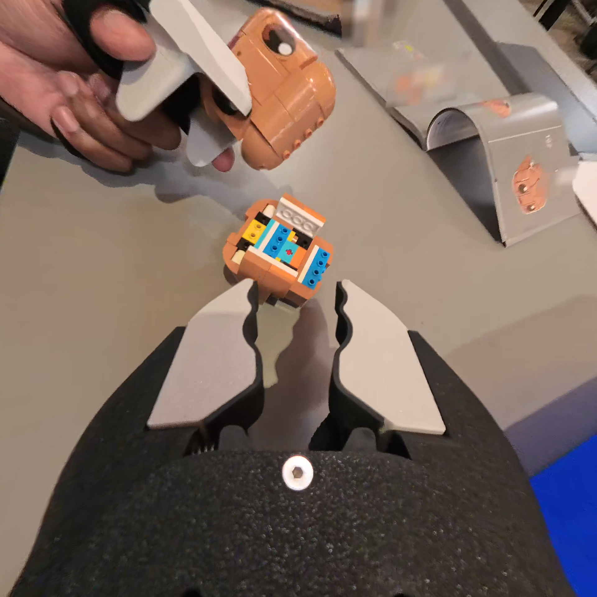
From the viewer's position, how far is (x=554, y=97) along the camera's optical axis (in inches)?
14.73

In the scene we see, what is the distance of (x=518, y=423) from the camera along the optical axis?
0.181m

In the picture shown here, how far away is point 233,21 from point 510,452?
48.8cm

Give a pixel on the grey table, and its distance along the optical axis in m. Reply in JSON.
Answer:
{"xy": [97, 258], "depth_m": 0.180}

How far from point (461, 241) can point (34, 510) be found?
349mm

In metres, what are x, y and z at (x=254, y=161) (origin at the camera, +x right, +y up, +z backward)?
(-0.025, 0.077, -0.141)

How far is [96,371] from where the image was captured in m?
0.154

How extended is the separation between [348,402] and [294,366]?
0.106m

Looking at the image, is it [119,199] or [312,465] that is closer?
[312,465]

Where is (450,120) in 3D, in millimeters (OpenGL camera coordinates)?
(162, 190, -267)

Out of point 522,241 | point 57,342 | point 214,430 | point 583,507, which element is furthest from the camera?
point 522,241

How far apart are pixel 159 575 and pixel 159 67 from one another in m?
0.180

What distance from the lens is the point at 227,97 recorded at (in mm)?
121

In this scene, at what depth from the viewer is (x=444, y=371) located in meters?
0.077

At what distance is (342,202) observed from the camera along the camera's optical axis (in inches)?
9.27

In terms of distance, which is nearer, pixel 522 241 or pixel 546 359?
pixel 546 359

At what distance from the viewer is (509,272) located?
233 mm

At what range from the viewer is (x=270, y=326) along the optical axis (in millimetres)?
181
